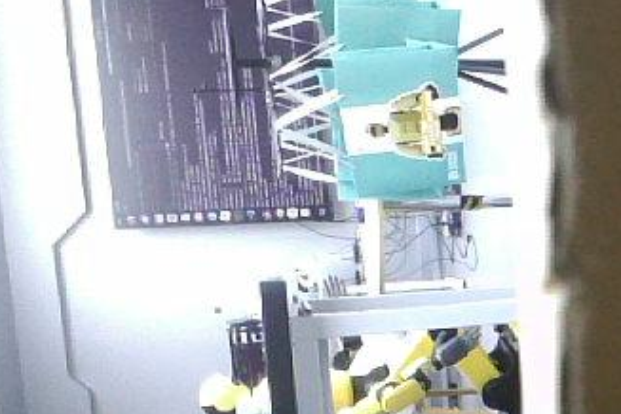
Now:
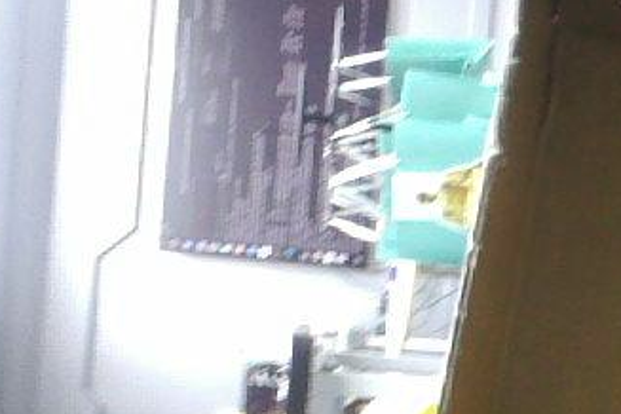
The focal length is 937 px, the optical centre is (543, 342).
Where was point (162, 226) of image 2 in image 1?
[115, 205]
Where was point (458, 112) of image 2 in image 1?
[396, 37]
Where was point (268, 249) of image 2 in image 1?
[228, 213]
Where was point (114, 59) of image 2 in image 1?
[33, 34]
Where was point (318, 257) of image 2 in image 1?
[280, 214]
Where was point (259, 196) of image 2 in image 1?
[207, 161]
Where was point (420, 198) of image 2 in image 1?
[372, 131]
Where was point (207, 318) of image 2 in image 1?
[181, 287]
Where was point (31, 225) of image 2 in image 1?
out of view
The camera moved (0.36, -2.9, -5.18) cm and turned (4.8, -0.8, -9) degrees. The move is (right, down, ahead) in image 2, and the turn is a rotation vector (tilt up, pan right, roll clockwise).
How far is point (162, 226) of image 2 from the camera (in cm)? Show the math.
Same point in image 1: (115, 205)
Lens distortion: small
Corrected for the turn = (115, 205) rotated by (-4.8, 0.8, 9) degrees = (156, 222)
Disparity in x = 156 - 162 = -6 px, too small to triangulate
Depth ≈ 538.8 cm
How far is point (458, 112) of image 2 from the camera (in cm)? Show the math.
Same point in image 1: (396, 37)
Lens distortion: small
Corrected for the turn = (396, 37) rotated by (-4.8, 0.8, 9) degrees = (455, 104)
Disparity in y = 104 - 112 = -8 px, too small to triangulate
Depth ≈ 279.5 cm
